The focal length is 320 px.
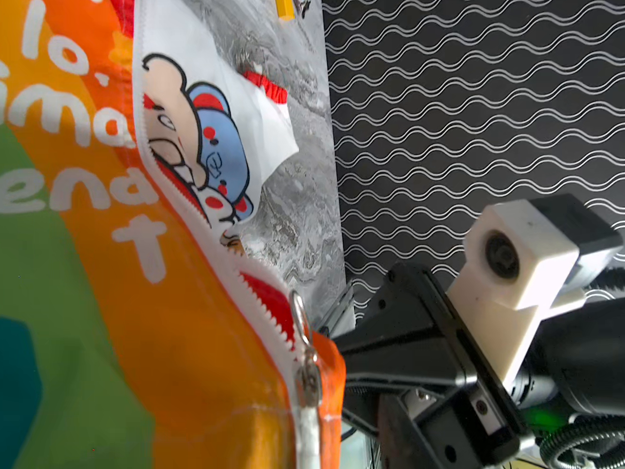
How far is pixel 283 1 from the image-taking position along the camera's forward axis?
0.462 metres

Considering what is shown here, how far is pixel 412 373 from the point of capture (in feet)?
0.503

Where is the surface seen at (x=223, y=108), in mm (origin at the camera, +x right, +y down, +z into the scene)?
(-73, -100, 267)

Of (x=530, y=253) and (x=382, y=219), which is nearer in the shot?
(x=530, y=253)

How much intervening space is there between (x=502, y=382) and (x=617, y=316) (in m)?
0.076

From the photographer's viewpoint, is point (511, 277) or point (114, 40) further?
point (114, 40)

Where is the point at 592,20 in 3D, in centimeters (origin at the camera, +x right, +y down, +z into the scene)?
(50.1, -35.5, 50.8)

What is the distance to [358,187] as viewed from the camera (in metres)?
0.750

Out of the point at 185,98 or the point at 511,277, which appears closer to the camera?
the point at 511,277

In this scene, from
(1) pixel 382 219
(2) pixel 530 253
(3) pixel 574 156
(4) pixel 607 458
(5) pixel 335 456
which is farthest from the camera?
(1) pixel 382 219

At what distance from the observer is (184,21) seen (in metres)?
0.230

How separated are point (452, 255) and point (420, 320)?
22.55 inches

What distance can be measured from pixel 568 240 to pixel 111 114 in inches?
8.01

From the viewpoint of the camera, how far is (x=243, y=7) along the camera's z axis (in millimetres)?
386

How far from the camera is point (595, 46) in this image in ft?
1.684

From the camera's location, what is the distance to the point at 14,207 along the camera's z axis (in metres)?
0.109

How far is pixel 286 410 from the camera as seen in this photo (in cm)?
8.9

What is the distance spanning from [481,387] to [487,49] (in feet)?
2.131

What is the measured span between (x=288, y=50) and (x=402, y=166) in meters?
0.340

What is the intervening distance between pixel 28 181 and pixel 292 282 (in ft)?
1.359

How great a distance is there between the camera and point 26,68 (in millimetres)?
126

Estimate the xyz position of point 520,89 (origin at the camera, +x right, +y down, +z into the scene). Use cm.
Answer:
(40.4, -26.3, 57.3)

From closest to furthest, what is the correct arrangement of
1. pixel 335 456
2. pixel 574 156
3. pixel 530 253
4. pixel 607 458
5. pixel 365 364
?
pixel 335 456
pixel 530 253
pixel 365 364
pixel 607 458
pixel 574 156
